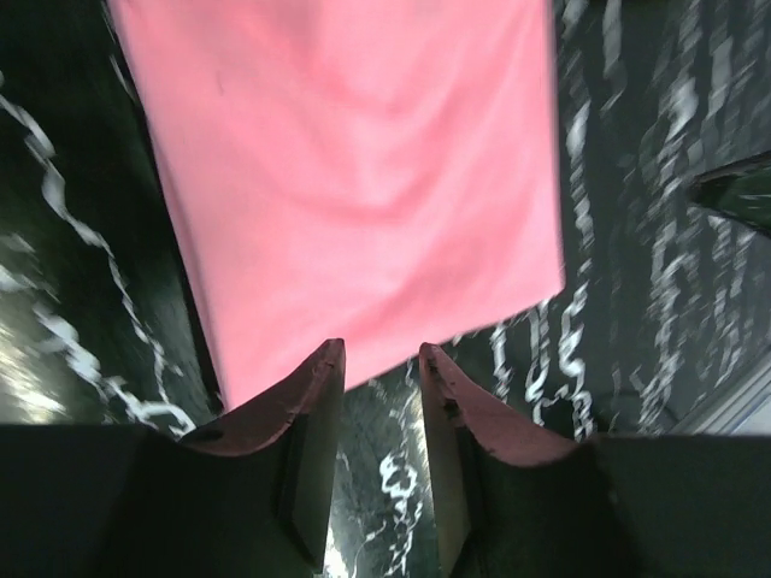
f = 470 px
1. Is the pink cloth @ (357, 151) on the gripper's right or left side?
left
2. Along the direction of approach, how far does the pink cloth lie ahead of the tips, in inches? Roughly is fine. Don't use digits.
four inches
